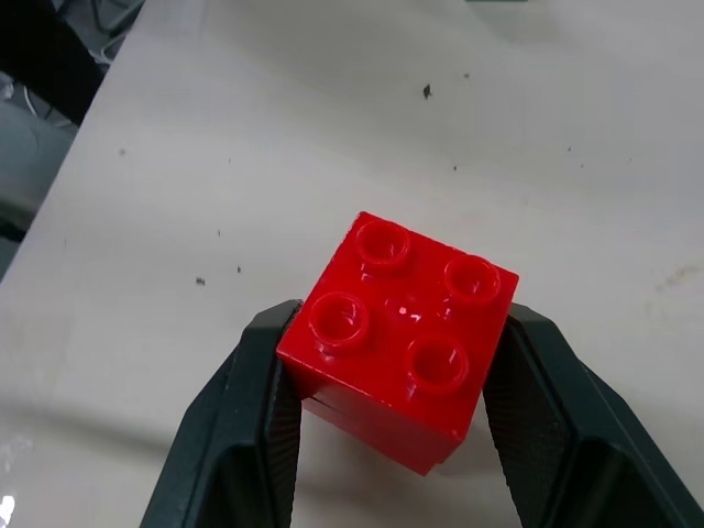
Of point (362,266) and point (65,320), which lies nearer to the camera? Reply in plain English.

Point (362,266) is in front.

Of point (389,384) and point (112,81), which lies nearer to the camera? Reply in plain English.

Point (389,384) is in front.

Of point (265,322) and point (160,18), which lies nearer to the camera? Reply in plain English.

Point (265,322) is in front.

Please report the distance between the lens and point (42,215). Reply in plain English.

I'd say 13.2 cm.

